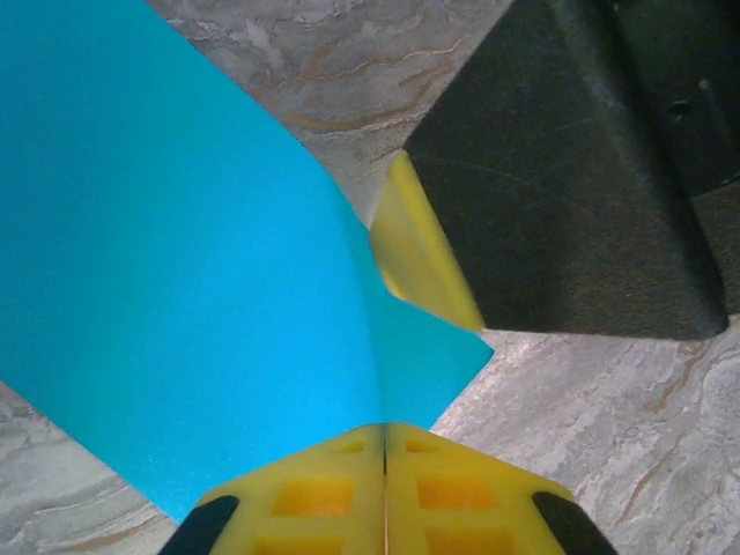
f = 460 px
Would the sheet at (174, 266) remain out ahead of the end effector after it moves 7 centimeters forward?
no

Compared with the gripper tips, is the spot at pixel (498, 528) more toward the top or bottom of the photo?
bottom

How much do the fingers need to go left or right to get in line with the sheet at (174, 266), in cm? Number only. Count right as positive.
-5.9

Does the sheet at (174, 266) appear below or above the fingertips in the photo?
above

